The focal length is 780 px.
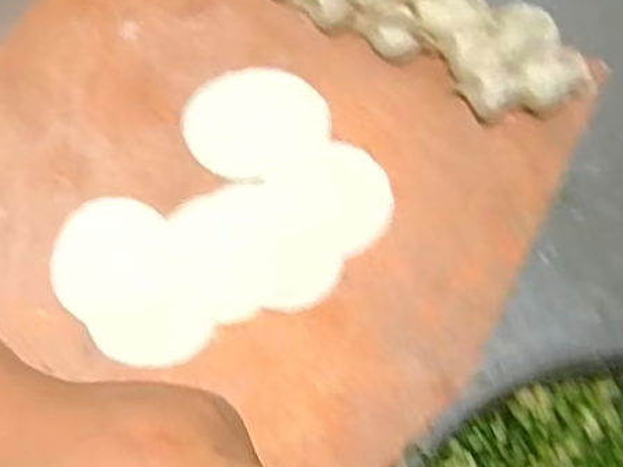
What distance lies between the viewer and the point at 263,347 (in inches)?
18.09

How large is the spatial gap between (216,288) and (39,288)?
10.6 cm

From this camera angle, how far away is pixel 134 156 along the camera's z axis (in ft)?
1.580

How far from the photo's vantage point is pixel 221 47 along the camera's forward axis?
52.4cm

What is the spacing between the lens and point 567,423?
42.9cm

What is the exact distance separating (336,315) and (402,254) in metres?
0.057

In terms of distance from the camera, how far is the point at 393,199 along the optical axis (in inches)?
20.05

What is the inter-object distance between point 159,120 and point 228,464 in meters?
0.325

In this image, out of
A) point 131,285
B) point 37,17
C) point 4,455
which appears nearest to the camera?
point 4,455

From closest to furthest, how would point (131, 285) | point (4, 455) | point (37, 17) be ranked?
point (4, 455) < point (131, 285) < point (37, 17)

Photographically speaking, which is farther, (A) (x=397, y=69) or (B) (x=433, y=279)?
(A) (x=397, y=69)

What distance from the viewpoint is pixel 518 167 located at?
1.720ft

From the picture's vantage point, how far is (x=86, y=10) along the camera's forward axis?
20.00 inches

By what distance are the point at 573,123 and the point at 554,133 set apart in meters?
0.018

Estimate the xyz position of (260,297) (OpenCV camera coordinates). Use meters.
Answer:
(-0.032, 0.039, 0.469)

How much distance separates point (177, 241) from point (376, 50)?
188 mm

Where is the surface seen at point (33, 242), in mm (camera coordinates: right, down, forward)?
(-169, 6, 454)

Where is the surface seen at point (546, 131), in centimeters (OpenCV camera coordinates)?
(14.7, -6.6, 53.8)

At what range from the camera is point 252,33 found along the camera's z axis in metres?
0.530

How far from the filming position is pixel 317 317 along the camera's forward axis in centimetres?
47.3

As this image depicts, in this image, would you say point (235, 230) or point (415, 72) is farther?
point (415, 72)

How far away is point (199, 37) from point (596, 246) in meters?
0.318
